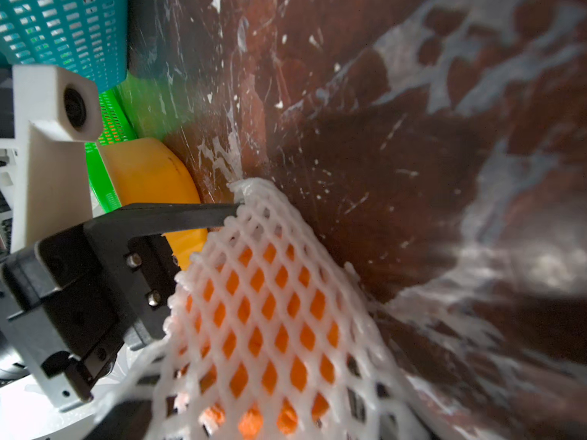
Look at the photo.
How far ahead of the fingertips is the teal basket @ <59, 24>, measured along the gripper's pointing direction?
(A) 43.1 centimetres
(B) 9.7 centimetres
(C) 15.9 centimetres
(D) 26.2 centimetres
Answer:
C
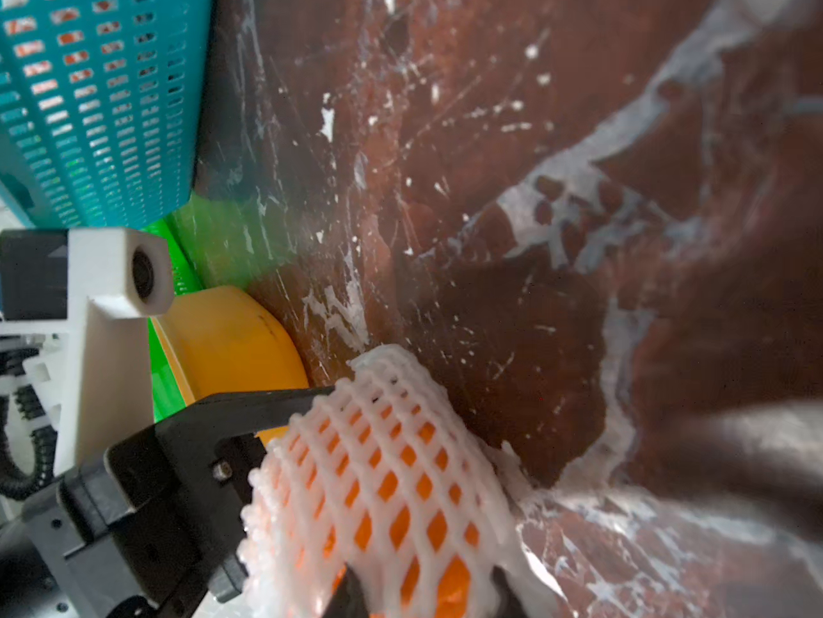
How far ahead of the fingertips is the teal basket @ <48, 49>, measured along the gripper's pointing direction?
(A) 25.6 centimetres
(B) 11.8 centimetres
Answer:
B
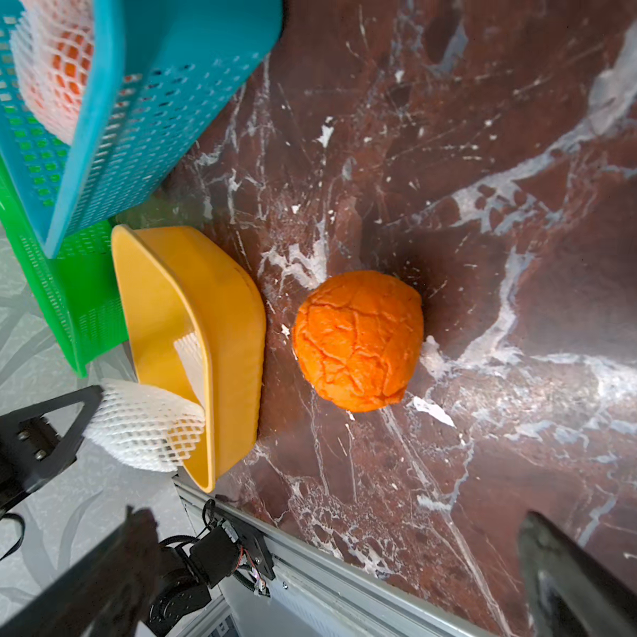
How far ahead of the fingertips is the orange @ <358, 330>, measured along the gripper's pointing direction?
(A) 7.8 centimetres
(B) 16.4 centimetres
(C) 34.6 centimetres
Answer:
A
